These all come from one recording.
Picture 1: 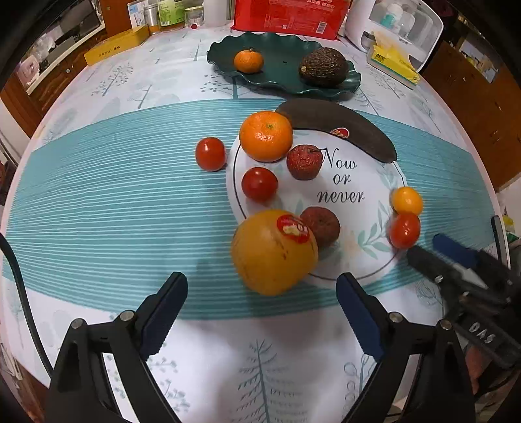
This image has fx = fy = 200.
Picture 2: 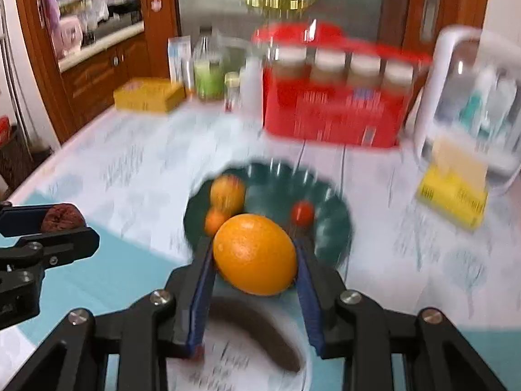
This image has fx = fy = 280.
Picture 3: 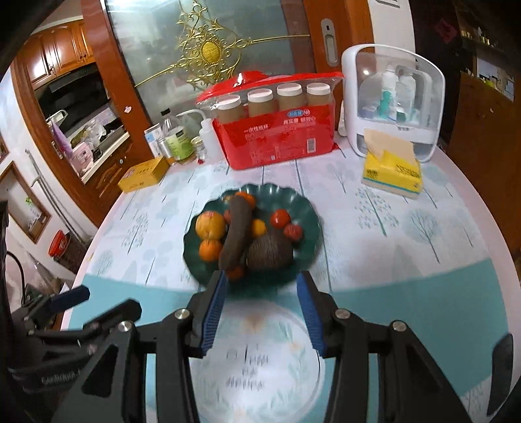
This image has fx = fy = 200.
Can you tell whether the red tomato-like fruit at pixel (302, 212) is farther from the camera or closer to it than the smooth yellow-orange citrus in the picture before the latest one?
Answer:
farther
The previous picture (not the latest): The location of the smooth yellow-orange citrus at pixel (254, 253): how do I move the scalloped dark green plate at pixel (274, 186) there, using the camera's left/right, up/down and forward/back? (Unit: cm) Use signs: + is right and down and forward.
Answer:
-3.4, 0.8, -35.7
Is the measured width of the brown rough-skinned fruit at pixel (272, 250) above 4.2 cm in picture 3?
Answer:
yes
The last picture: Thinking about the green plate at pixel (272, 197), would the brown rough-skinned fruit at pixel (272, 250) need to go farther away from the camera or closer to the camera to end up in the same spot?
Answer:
farther
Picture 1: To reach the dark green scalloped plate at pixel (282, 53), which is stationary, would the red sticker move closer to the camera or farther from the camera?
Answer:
farther
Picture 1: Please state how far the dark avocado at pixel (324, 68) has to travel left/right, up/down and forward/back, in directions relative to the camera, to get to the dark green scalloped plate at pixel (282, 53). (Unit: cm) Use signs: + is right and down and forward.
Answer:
-4.1, -10.0, 7.0
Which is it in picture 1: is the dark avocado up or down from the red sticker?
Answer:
up
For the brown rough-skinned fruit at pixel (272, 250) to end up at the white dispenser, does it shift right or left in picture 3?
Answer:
right
